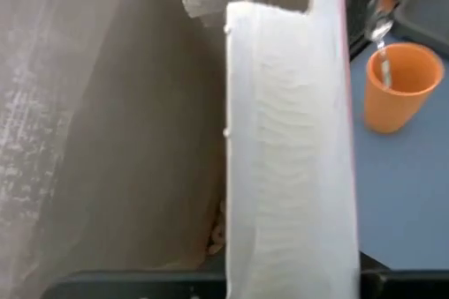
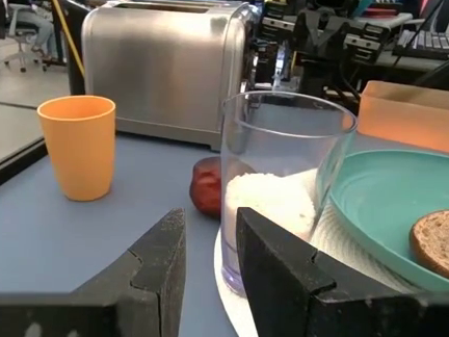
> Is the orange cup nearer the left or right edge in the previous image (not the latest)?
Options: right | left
right
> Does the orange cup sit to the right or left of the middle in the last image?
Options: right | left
left
